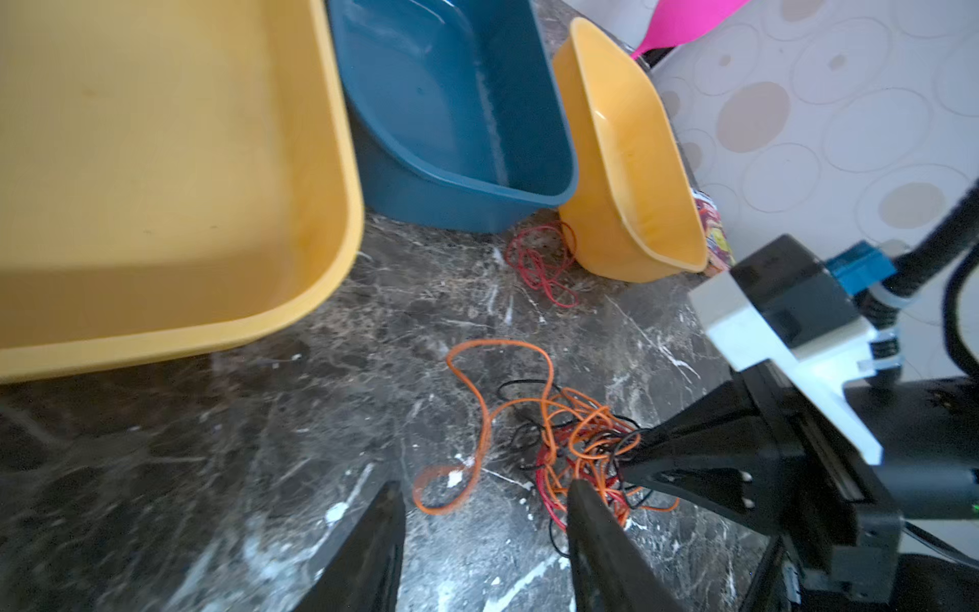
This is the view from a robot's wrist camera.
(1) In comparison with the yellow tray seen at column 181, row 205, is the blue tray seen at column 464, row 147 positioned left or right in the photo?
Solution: right
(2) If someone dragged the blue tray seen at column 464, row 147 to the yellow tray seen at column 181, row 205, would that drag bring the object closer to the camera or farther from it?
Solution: closer
